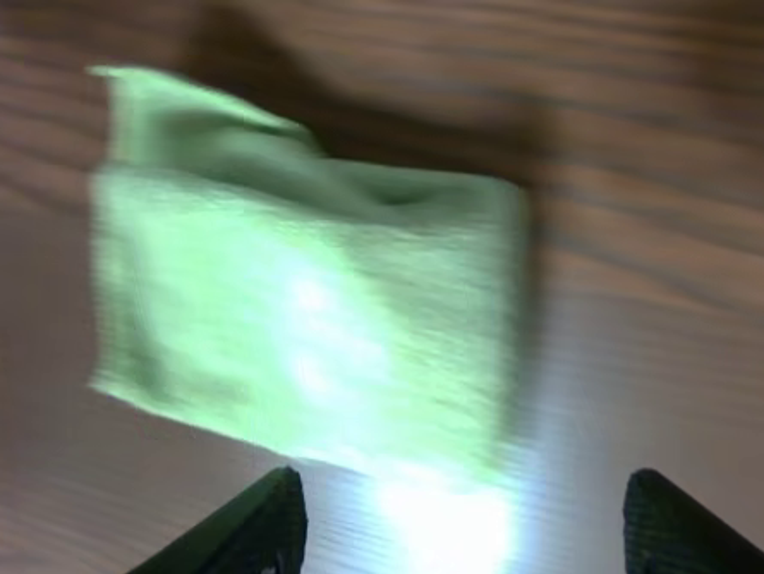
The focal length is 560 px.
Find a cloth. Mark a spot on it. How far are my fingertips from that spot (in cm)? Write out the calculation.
Where the fingertips would meet: pixel (457, 512), depth ≈ 9.5 cm
Cloth: pixel (251, 232), depth ≈ 16.5 cm
Forward = object depth - fingertip depth = 16.5 - 9.5 = 7.0 cm
Right of the fingertips ≈ -6.1 cm
Down from the fingertips ≈ -5.7 cm
Distance = √(forward² + right² + down²) = √(7.0² + (-6.1)² + (-5.7)²) = 10.9 cm
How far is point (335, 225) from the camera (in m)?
0.160
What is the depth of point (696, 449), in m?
0.205
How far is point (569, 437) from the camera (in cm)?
21.4
